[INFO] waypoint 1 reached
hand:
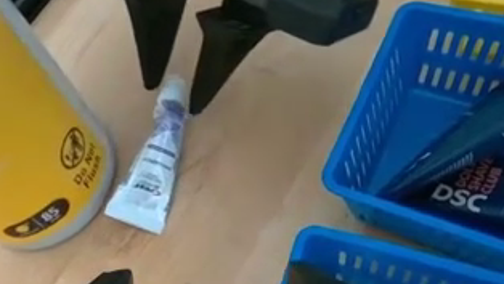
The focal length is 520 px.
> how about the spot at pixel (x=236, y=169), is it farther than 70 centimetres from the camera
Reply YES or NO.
NO.
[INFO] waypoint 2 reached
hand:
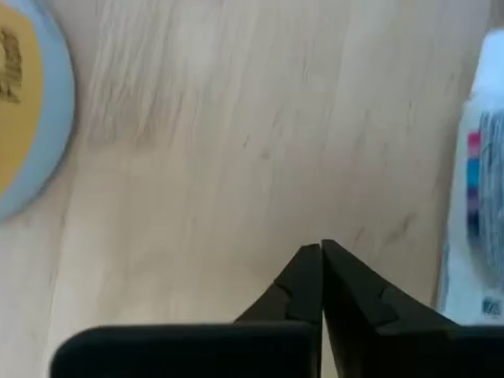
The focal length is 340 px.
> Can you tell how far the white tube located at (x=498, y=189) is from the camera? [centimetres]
From the lens, the white tube located at (x=498, y=189) is about 9.1 centimetres away.
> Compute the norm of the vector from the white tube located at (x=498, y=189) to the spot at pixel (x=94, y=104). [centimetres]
The distance from the white tube located at (x=498, y=189) to the spot at pixel (x=94, y=104) is 14.1 centimetres.
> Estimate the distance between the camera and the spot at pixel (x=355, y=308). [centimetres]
Relative to the camera, the spot at pixel (x=355, y=308) sits at a depth of 6.7 centimetres.
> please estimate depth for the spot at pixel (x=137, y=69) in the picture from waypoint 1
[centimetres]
The camera is separated from the spot at pixel (x=137, y=69) in the picture from waypoint 1 by 36.9 centimetres.
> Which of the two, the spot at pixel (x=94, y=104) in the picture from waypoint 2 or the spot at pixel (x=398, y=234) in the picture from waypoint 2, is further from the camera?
Comparing the spot at pixel (x=398, y=234) in the picture from waypoint 2 and the spot at pixel (x=94, y=104) in the picture from waypoint 2, the more distant object is the spot at pixel (x=94, y=104) in the picture from waypoint 2.
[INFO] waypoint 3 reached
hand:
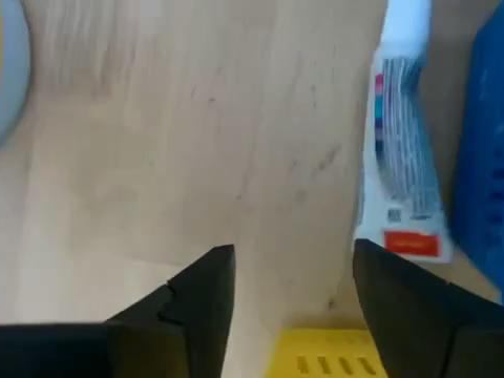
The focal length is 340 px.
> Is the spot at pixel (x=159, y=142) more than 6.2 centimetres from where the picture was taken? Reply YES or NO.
YES.
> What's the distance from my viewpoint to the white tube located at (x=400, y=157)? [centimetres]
Judging by eye, the white tube located at (x=400, y=157) is 12.2 centimetres from the camera.
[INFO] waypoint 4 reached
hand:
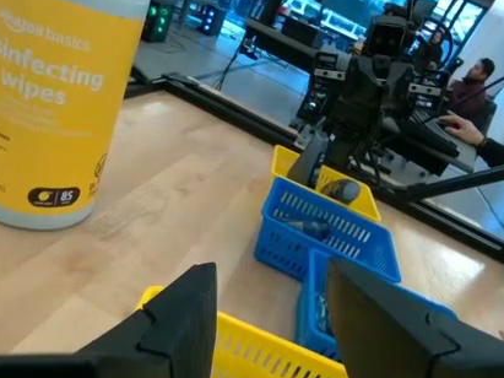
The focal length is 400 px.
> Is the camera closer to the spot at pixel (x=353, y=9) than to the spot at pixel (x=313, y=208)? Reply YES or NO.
NO.
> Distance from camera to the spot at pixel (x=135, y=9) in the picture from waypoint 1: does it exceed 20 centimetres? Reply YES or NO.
YES.
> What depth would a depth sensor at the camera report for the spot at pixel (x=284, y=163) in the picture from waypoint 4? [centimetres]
The estimated depth of the spot at pixel (x=284, y=163) in the picture from waypoint 4 from the camera is 58.3 centimetres.
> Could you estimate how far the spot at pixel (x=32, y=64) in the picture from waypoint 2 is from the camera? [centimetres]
The camera is separated from the spot at pixel (x=32, y=64) in the picture from waypoint 2 by 11.5 centimetres.
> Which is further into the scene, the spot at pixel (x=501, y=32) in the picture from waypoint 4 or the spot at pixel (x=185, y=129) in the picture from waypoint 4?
Ranking the spot at pixel (x=501, y=32) in the picture from waypoint 4 and the spot at pixel (x=185, y=129) in the picture from waypoint 4 by depth, the farther comes out as the spot at pixel (x=501, y=32) in the picture from waypoint 4.
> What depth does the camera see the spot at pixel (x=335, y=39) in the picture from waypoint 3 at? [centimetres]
Along the camera's viewing axis, the spot at pixel (x=335, y=39) in the picture from waypoint 3 is 13.6 centimetres out.
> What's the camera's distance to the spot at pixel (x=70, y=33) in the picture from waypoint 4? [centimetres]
From where the picture was taken, the spot at pixel (x=70, y=33) in the picture from waypoint 4 is about 25.4 centimetres away.
